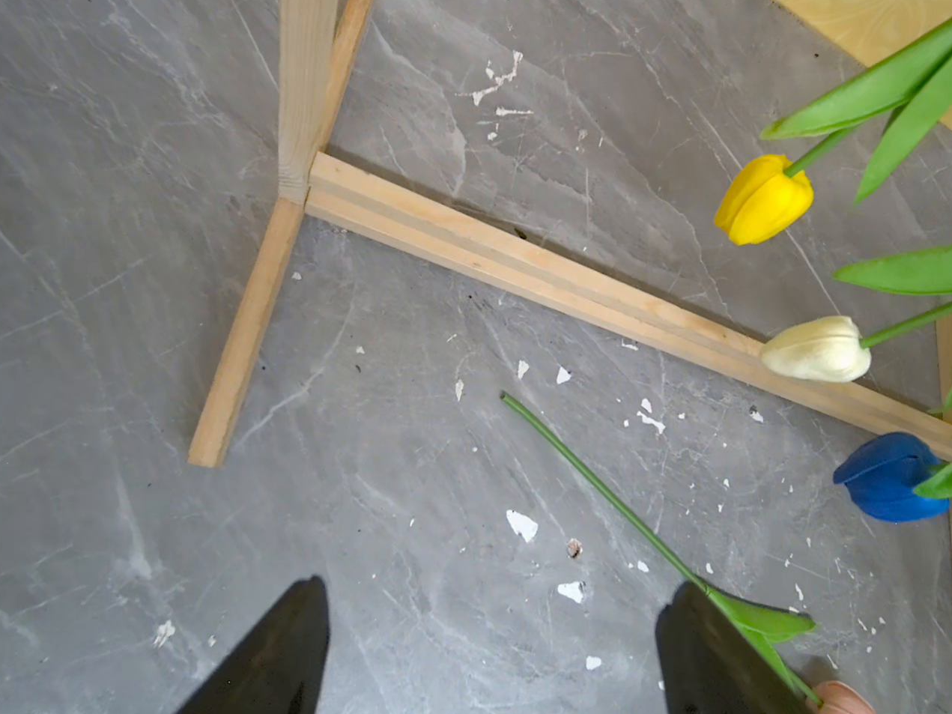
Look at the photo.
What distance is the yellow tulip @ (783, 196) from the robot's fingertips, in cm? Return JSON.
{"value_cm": 26.5}

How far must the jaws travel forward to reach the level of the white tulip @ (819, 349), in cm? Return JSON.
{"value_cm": 18.2}

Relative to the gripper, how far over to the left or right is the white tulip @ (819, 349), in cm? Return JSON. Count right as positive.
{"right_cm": 18.7}

